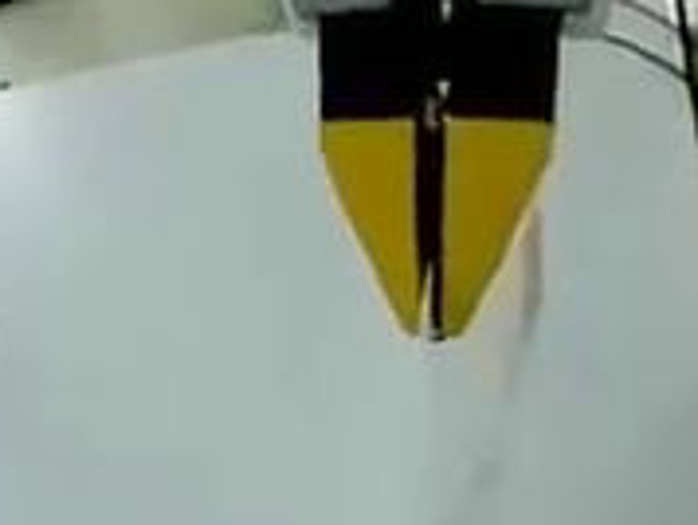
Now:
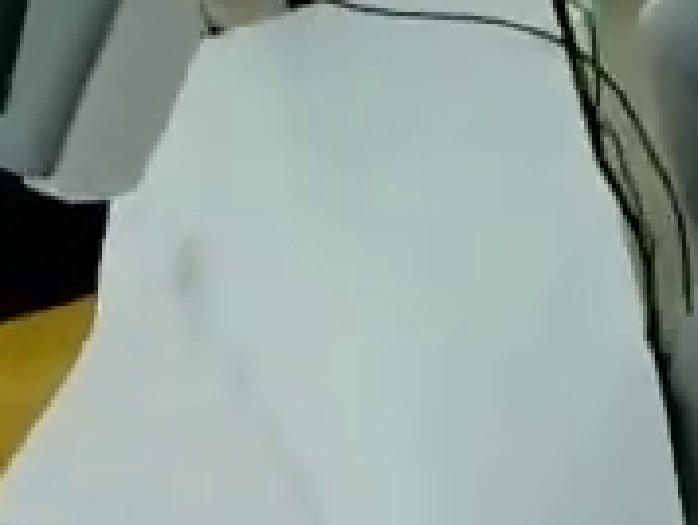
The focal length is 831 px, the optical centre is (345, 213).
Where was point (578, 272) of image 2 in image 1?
[666, 276]
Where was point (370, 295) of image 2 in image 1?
hidden
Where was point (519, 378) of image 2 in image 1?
[601, 362]
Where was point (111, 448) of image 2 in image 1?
[196, 378]
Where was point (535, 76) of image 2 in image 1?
[644, 99]
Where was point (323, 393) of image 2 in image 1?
[412, 353]
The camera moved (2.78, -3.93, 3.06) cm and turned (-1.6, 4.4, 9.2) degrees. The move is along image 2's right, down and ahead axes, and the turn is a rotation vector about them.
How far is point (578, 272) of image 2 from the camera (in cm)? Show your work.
Match in image 1: (666, 276)
Lens distortion: too large to triangulate
Depth by eye: about 47.7 cm
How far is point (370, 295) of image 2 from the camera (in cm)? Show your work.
Match in image 1: hidden, so can't triangulate
Depth by eye: about 52.6 cm
